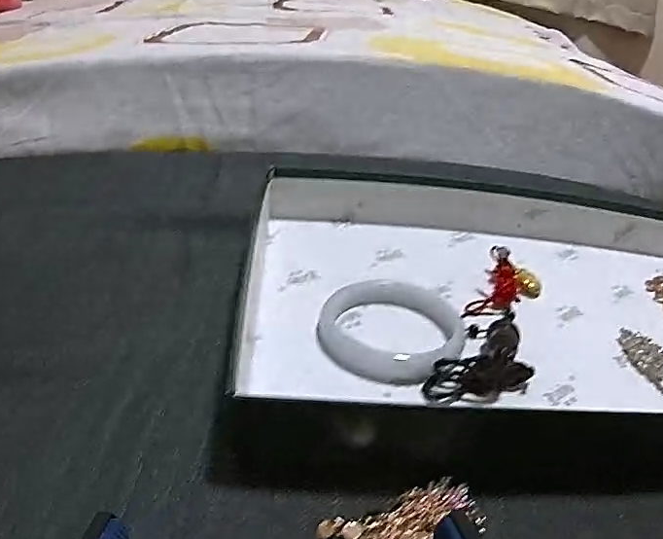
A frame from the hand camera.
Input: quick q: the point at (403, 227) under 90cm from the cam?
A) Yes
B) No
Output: A)
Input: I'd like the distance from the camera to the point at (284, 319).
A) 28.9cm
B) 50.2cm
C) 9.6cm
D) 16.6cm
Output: A)
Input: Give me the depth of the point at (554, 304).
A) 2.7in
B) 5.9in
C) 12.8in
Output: C)
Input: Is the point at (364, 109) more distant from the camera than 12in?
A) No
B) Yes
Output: B)
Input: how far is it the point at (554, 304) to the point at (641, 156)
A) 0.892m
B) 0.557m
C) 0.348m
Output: C)
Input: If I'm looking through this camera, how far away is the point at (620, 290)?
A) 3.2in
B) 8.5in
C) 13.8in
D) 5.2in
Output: C)
